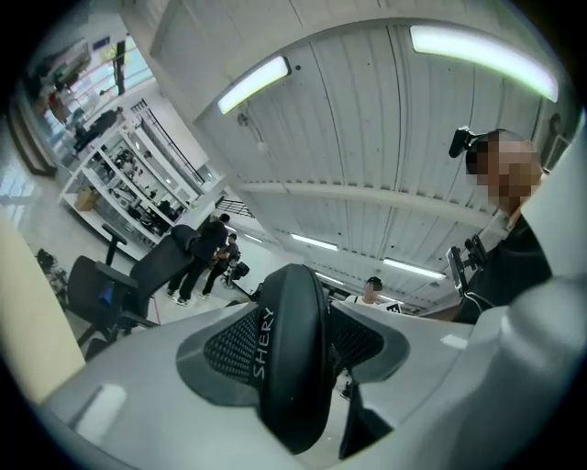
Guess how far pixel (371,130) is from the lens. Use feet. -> 3.9 feet.
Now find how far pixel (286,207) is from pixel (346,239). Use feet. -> 5.4 feet.
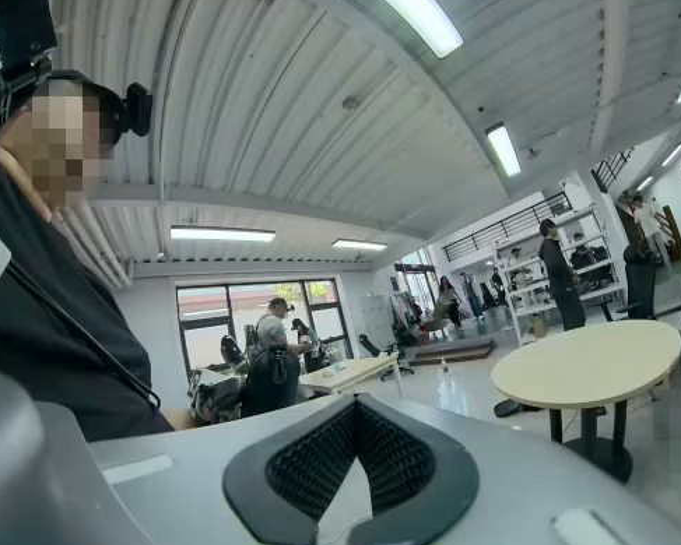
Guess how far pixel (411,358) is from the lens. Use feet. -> 15.7 feet.
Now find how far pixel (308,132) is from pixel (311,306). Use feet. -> 12.2 feet.
